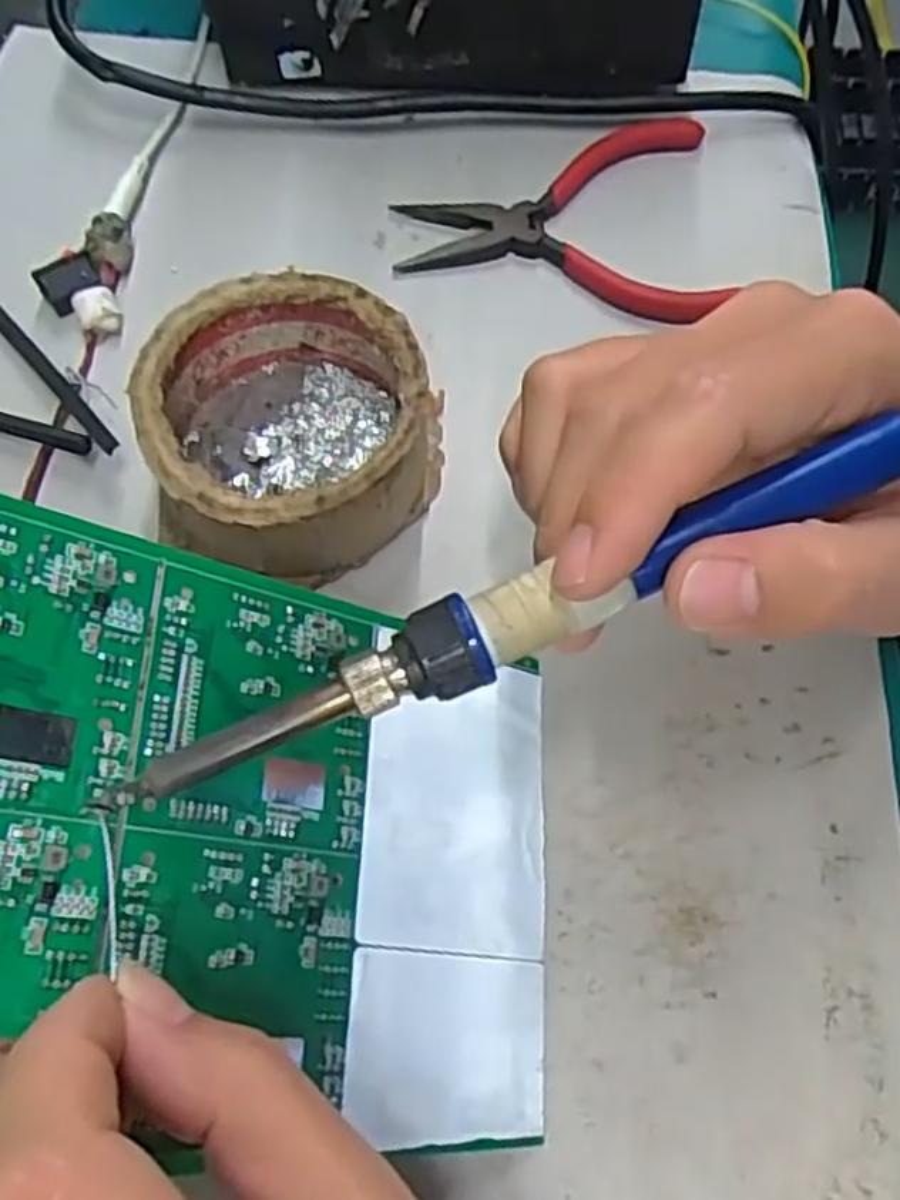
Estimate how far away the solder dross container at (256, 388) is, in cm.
29.1
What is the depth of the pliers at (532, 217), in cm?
34.9
